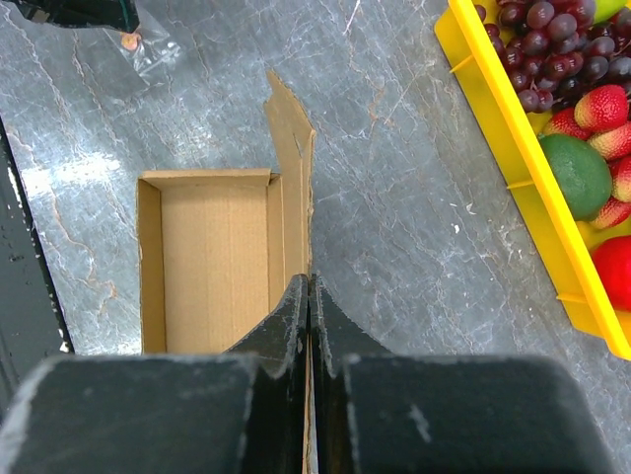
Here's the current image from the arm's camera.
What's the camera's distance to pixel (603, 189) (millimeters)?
~334 millimeters.
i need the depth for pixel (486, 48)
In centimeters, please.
~31 centimeters.
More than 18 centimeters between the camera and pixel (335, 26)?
Yes.
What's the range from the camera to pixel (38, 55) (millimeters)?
~299 millimeters.
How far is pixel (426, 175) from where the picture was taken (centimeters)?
~37 centimeters.
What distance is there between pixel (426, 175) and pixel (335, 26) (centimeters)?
~16 centimeters.
